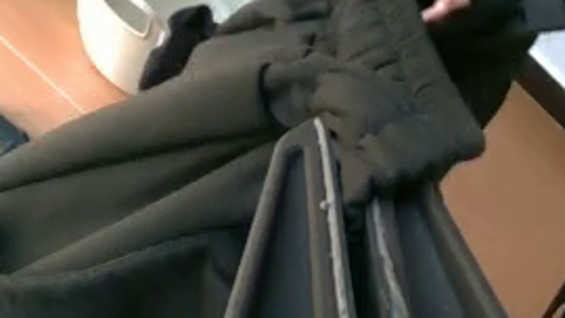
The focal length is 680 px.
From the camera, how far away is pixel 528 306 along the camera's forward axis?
1420 millimetres

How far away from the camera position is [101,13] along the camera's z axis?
1.047 meters

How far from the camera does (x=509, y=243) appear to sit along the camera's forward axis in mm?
1457

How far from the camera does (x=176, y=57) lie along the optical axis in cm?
100.3

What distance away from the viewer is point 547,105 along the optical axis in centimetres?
160.4

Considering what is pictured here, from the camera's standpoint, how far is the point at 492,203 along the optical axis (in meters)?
1.479

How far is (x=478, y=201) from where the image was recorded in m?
1.465
